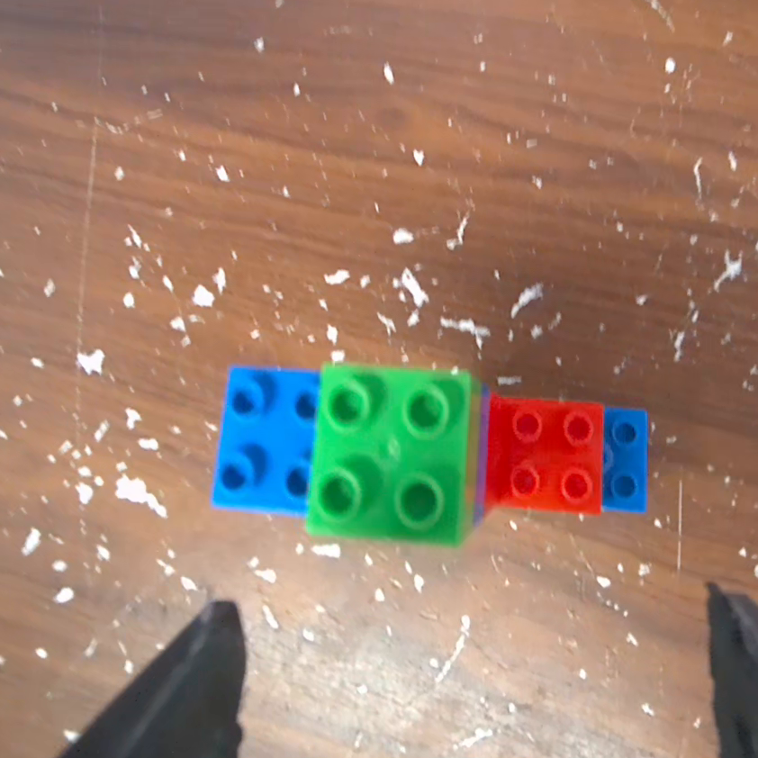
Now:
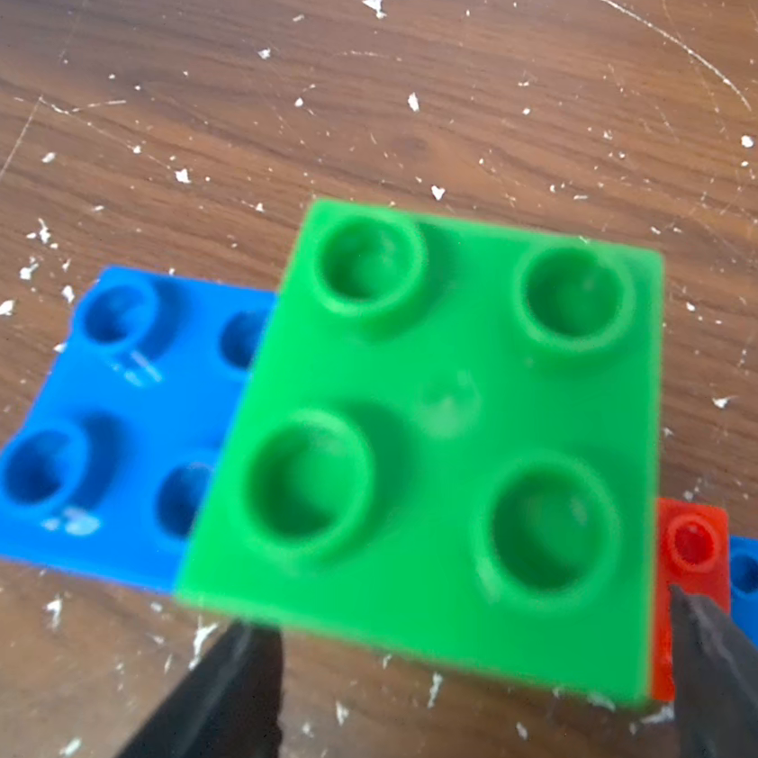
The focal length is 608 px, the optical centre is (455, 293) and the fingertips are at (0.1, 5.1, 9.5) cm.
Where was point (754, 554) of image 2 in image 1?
[629, 420]
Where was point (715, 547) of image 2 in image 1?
[591, 430]
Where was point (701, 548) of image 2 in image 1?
[584, 431]
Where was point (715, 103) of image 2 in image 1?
[643, 29]
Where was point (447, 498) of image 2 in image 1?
[387, 492]
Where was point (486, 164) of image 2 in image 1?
[454, 124]
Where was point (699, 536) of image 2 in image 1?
[582, 423]
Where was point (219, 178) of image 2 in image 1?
[250, 171]
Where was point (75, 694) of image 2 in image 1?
[248, 535]
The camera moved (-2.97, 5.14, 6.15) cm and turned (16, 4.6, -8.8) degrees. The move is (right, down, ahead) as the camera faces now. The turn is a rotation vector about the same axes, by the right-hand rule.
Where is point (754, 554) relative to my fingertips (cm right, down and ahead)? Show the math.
In image 1: (629, 420)
Lens distortion: small
Without the rotation = (629, 420) rotated by (-16, -4.6, 8.8) degrees = (556, 633)
Disparity in x = 556 - 754 = -198 px
Pixels from centre = 556 - 455 = 101 px
Depth = (focal length × move right - pixels from centre × move ahead) / disparity = (608 × (-2.97) - 101 × 6.15) / (-198) = (-1805.76 - 621.15) / (-198) = -2426.91 / (-198) = 12.3 cm
Right of the camera ≈ 6.0 cm
Down from the camera ≈ 4.9 cm
Offset = (right, down, depth) - fingertips = (6.0, 4.9, 12.3) - (0.1, 5.1, 9.5) = (5.9, -0.2, 2.8) cm
Between the fingers? no
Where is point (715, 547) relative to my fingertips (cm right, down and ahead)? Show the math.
In image 1: (591, 430)
Lens distortion: small
Without the rotation = (591, 430) rotated by (-16, -4.6, 8.8) degrees = (514, 640)
Disparity in x = 514 - 715 = -201 px
Pixels from centre = 514 - 455 = 59 px
Depth = (focal length × move right - pixels from centre × move ahead) / disparity = (608 × (-2.97) - 59 × 6.15) / (-201) = (-1805.76 - 362.85) / (-201) = -2168.61 / (-201) = 10.8 cm
Right of the camera ≈ 4.6 cm
Down from the camera ≈ 4.2 cm
Offset = (right, down, depth) - fingertips = (4.6, 4.2, 10.8) - (0.1, 5.1, 9.5) = (4.5, -0.9, 1.3) cm
Between the fingers? no
